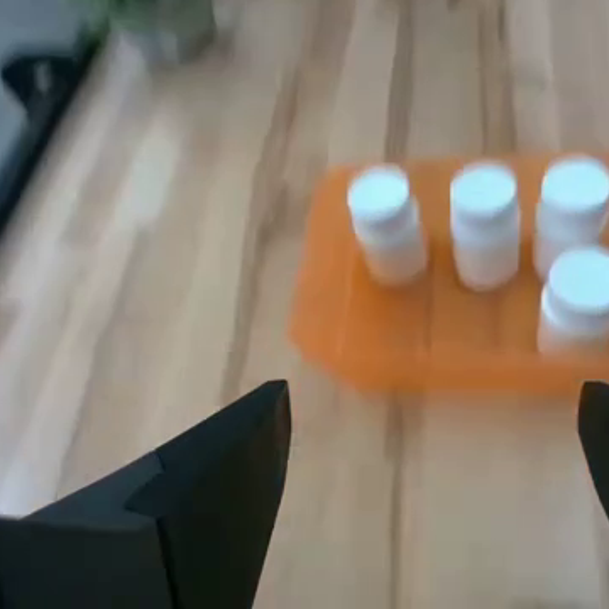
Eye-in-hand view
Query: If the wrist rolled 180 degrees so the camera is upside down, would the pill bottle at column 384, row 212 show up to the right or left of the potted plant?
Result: left
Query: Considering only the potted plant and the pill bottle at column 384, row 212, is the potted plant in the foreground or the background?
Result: the background
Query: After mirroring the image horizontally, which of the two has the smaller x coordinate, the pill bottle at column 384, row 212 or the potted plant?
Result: the pill bottle
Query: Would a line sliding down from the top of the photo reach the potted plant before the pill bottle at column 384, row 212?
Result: yes
